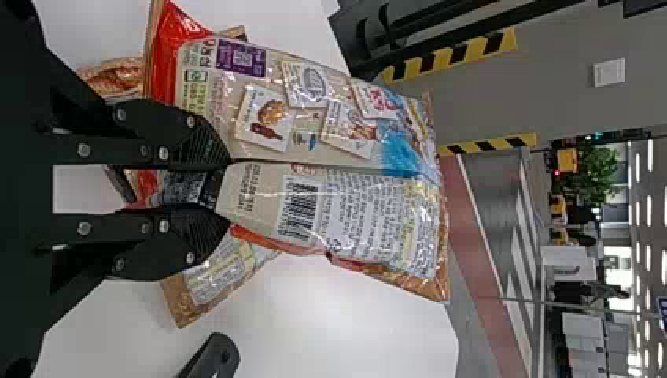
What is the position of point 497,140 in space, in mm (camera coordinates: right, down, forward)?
(1016, -297, 2175)

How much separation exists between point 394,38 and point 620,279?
7497mm

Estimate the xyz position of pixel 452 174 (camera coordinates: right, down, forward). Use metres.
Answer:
(1.042, -0.124, 3.137)

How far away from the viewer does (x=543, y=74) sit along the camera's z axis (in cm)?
183.3

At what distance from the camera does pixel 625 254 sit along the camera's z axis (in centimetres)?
666.6

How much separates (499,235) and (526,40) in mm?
3611

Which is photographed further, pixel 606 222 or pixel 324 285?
pixel 606 222

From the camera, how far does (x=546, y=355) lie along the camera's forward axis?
250.72 inches

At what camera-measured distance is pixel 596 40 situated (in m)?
1.639

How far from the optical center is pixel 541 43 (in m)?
1.740

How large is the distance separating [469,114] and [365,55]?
74.7 cm

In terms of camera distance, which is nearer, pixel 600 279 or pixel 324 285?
pixel 324 285

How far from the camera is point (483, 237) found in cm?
406.7

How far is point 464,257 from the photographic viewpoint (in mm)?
3860

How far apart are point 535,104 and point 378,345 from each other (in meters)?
1.865

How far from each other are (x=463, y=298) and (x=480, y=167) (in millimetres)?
1581

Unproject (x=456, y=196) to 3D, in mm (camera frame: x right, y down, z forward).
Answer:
(1187, 86, 3430)

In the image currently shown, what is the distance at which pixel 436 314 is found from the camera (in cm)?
82.0

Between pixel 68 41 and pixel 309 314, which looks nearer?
pixel 68 41

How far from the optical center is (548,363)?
20.573ft

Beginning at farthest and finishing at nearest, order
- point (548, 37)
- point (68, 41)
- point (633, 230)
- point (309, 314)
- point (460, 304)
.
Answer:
1. point (633, 230)
2. point (460, 304)
3. point (548, 37)
4. point (309, 314)
5. point (68, 41)

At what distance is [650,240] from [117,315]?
8461 millimetres

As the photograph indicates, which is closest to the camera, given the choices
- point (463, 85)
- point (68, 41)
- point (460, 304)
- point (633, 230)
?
point (68, 41)
